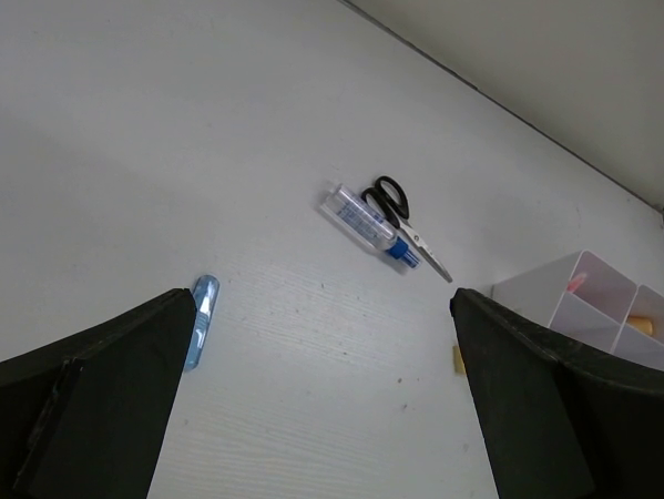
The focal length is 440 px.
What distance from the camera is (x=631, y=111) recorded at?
2.276 feet

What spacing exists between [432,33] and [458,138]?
0.17 metres

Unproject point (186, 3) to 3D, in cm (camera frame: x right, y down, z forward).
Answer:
(-16.7, -28.2, 49.7)

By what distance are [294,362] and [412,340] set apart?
5.70 inches

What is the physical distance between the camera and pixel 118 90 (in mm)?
427

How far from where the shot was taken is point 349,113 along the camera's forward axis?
556 millimetres

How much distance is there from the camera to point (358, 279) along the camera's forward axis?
0.48m

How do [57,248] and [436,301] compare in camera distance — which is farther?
[436,301]

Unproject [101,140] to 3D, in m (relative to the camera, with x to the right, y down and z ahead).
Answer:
(-0.214, -0.101, 0.404)

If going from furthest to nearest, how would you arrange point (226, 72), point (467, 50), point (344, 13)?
point (467, 50) → point (344, 13) → point (226, 72)

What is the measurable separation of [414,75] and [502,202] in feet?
0.75

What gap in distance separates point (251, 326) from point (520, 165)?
51.4cm

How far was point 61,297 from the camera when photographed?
349 millimetres

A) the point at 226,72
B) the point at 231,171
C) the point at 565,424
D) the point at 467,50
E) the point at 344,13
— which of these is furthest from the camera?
the point at 467,50

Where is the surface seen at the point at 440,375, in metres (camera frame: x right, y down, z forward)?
(0.123, 0.143, 0.488)

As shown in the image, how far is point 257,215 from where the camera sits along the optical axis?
1.479ft

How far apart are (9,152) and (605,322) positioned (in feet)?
2.02

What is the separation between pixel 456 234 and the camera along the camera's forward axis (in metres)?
0.57

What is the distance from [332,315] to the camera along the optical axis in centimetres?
45.2

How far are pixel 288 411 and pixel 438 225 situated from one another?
0.30 m

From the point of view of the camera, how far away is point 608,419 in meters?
0.06

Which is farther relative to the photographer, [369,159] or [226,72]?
[369,159]

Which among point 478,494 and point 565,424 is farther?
point 478,494
